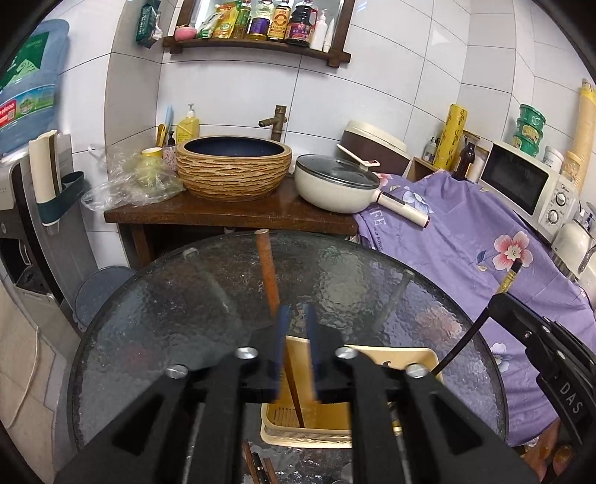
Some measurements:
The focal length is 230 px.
Given 40 centimeters, is pixel (433, 207) nearer the camera than that? (yes/no) no
Checking: how far is pixel (382, 145) from my camera right now? Roughly is fine. Reply in plain English. Approximately 75 centimeters.
Work out how far pixel (212, 151) is from the camera's viewpoint. Roughly is fine. Reply in plain English. Maybe 76 centimeters.
Which of the two, pixel (211, 175) or pixel (259, 195), is further from the camera? Reply in plain English. It's pixel (259, 195).
